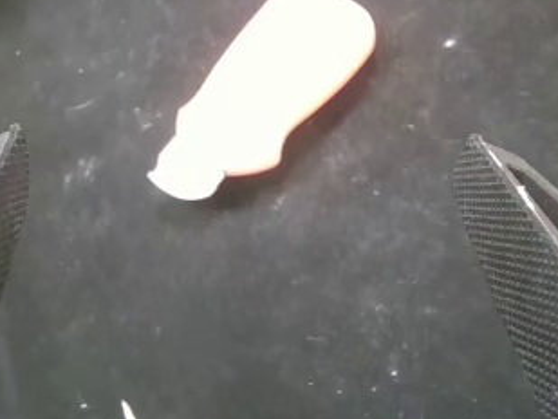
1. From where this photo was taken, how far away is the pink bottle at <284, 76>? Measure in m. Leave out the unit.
0.258
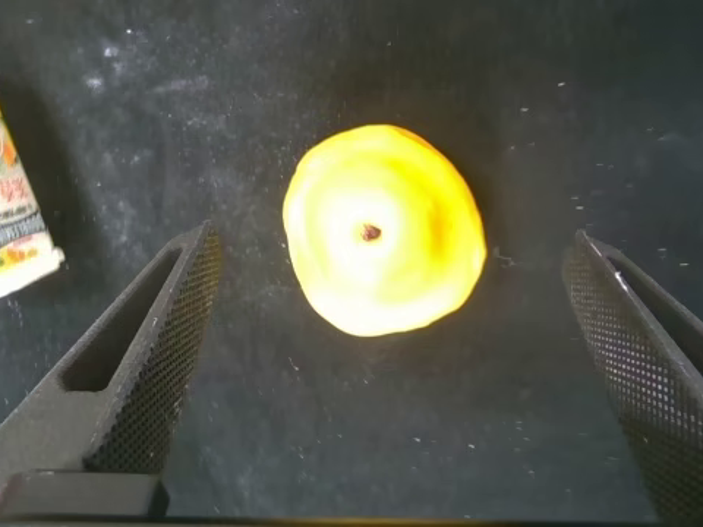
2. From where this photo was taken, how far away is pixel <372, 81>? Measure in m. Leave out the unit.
0.171
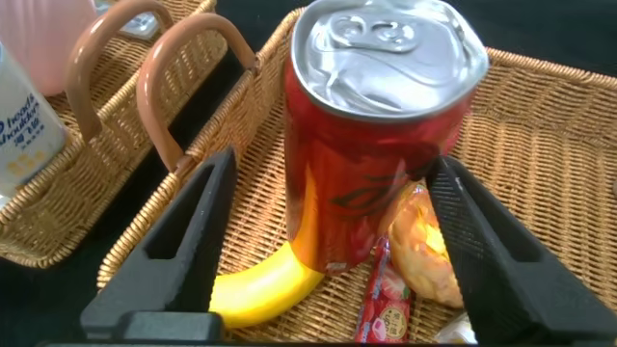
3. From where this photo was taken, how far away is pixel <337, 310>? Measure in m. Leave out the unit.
0.221
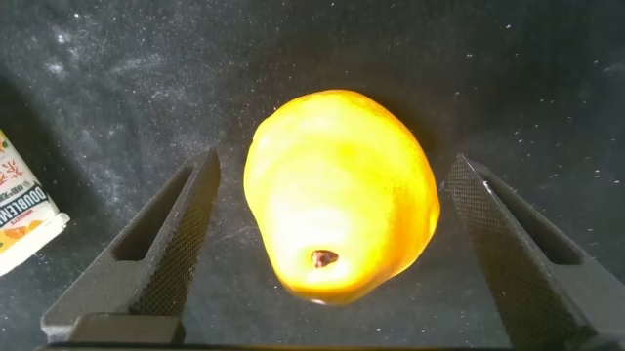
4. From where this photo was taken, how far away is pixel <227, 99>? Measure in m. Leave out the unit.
0.123
